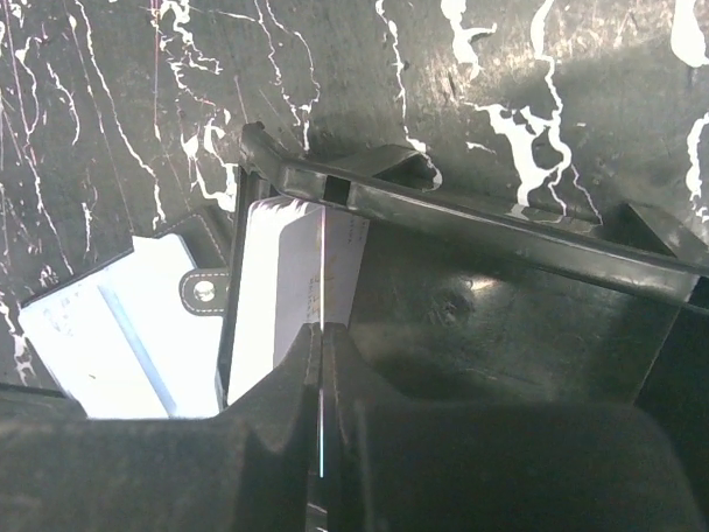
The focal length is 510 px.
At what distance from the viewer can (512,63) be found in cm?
18.2

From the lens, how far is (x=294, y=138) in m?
0.215

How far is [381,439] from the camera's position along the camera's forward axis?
0.111 feet

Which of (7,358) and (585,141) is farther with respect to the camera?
(7,358)

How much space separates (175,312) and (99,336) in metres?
0.054

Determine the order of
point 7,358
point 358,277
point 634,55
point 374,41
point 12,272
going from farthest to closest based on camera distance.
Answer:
point 7,358, point 12,272, point 358,277, point 374,41, point 634,55

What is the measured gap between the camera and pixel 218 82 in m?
0.218

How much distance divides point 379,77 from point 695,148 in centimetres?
11.2

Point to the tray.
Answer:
(511, 223)

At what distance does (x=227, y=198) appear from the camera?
9.20 inches

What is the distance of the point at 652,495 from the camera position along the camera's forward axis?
1.21 inches

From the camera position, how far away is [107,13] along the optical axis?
224 millimetres

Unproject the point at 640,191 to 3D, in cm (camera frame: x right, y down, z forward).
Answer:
(10.1, -2.6, 18.2)

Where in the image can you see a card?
[285, 275]

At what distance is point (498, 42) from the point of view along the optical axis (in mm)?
182

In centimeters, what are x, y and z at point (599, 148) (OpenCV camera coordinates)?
(8.6, -4.1, 18.2)

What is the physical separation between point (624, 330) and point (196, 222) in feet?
0.628

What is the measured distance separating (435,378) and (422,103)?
118 millimetres

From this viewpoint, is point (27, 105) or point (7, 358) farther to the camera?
point (7, 358)
